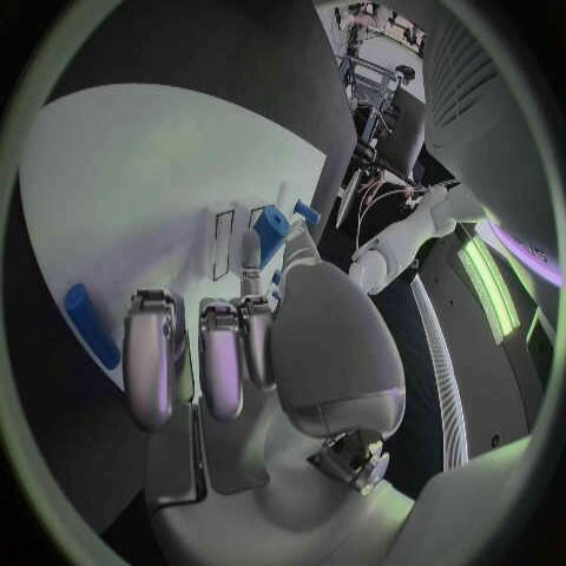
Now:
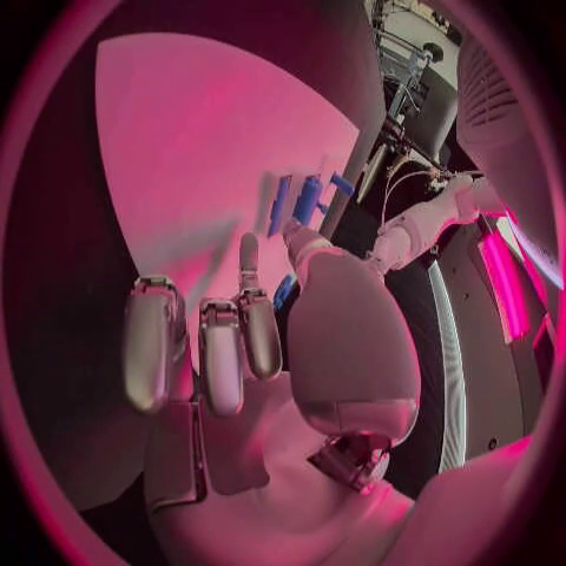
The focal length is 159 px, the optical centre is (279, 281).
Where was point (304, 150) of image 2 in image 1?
[254, 182]
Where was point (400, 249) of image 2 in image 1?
[376, 273]
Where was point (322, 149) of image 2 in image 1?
[279, 178]
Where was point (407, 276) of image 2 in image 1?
[388, 295]
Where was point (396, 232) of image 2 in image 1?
[371, 256]
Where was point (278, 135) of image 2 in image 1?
[215, 170]
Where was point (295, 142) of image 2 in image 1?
[239, 175]
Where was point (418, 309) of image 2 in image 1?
[402, 325]
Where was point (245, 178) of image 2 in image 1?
[179, 223]
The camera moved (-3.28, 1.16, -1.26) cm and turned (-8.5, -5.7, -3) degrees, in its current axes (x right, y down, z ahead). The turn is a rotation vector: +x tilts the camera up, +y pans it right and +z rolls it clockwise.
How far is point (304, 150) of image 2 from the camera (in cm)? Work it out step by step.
Match in image 1: (254, 182)
Lens distortion: too large to triangulate
Depth by eye: about 14.6 cm
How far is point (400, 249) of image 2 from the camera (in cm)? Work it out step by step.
Match in image 1: (376, 273)
Lens distortion: too large to triangulate
Depth by eye: about 33.3 cm
